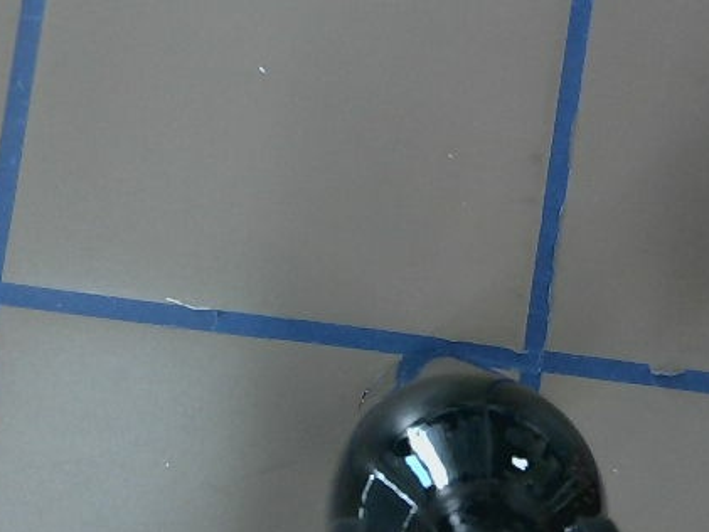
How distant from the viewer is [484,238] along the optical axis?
350mm

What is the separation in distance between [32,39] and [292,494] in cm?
23.1

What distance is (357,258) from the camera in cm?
35.0

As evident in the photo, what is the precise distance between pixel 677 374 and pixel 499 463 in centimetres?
20.3

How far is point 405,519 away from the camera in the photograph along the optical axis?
181mm

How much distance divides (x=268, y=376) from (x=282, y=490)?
0.168 ft

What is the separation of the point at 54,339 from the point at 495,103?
222mm

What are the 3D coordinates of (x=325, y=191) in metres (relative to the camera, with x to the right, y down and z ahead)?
(-0.013, -0.034, 0.352)

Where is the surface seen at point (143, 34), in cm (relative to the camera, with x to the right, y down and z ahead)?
(-9.3, -10.3, 35.5)

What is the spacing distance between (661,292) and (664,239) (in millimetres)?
24

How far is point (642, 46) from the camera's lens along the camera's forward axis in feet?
1.159

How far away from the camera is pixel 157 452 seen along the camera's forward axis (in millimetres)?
348

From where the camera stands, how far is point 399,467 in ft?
0.609

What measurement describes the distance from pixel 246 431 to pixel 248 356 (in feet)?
0.110

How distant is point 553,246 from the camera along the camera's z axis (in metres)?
0.350

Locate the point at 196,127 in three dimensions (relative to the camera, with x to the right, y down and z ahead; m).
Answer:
(-0.070, -0.062, 0.354)

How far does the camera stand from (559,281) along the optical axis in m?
0.349

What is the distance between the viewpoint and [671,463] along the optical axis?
345 millimetres
